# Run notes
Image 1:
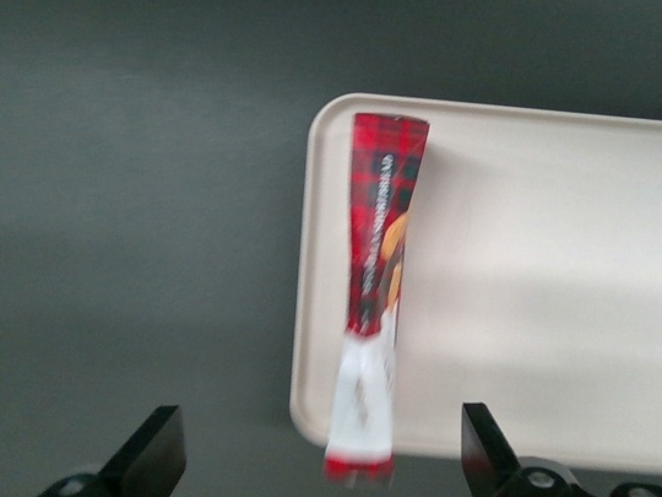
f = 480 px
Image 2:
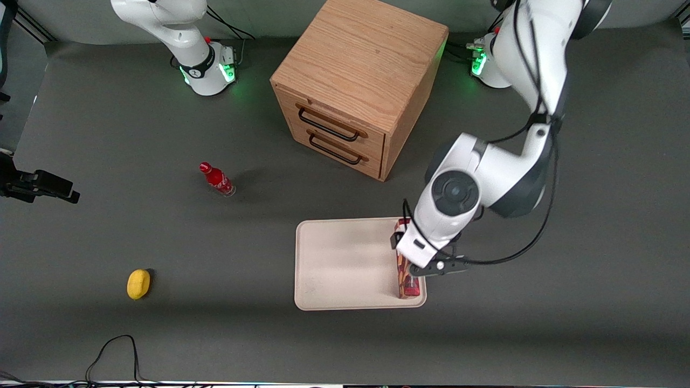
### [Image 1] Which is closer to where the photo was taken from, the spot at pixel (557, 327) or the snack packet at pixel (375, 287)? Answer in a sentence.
Of the spot at pixel (557, 327) and the snack packet at pixel (375, 287), the shallower in depth is the snack packet at pixel (375, 287).

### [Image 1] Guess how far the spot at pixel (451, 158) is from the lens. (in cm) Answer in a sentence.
The scene depth at the spot at pixel (451, 158) is 34.7 centimeters.

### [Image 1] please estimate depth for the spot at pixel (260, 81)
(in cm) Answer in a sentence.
Seen from the camera, the spot at pixel (260, 81) lies at a depth of 34.9 centimeters.

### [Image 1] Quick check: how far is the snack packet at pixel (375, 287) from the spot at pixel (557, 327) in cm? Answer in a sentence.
As the crow flies, the snack packet at pixel (375, 287) to the spot at pixel (557, 327) is 18.4 centimeters.

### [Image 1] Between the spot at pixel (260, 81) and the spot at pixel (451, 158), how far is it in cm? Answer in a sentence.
The straight-line distance between the spot at pixel (451, 158) and the spot at pixel (260, 81) is 15.0 centimeters.

